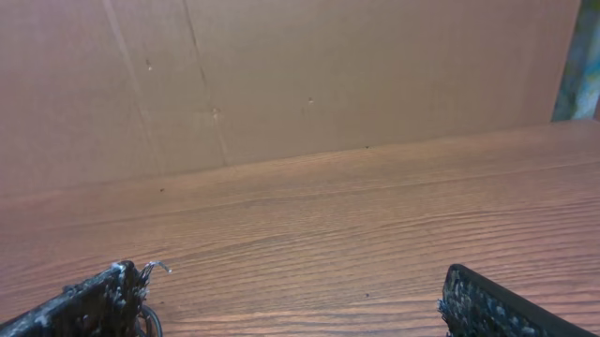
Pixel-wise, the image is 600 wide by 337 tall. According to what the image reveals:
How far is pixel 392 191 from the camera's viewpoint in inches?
18.25

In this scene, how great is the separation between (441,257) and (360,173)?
0.731ft

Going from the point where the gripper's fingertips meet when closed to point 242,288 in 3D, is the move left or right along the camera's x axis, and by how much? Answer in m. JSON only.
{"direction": "left", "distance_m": 0.060}

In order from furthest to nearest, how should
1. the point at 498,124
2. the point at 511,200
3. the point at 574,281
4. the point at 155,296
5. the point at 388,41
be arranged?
1. the point at 498,124
2. the point at 388,41
3. the point at 511,200
4. the point at 155,296
5. the point at 574,281

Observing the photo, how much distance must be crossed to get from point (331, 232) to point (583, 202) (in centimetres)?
31.4

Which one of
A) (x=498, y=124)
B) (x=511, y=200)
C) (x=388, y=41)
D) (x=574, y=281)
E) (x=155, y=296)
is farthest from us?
(x=498, y=124)

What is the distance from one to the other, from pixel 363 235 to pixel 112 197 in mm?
501

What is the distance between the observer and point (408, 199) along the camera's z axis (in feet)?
1.432

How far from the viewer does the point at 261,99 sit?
1.937 feet

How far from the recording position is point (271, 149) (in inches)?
24.90

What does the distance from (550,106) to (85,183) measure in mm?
981

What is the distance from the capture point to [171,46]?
1.809ft

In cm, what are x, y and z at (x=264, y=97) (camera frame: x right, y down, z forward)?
(-6.3, -13.4, 58.9)

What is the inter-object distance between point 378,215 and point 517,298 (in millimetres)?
353

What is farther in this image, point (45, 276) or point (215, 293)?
point (45, 276)

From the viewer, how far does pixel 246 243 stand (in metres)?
0.404

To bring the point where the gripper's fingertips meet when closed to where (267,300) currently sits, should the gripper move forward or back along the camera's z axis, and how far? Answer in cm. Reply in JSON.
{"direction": "forward", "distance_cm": 21.9}

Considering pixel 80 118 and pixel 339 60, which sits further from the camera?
pixel 80 118

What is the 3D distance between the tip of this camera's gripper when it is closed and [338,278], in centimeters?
25.1

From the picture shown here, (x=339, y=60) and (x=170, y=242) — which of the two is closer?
(x=170, y=242)

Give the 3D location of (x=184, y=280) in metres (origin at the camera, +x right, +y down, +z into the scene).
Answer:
(-0.134, 0.135, 0.360)

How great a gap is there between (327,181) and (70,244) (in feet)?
1.374

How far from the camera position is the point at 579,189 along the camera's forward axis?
1.302ft

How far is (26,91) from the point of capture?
23.21 inches

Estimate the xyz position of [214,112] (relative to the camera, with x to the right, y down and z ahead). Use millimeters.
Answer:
(-165, -108, 603)

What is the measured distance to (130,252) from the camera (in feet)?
1.394

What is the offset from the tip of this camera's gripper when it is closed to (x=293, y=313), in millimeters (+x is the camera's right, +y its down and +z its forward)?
(-3, 108, 200)
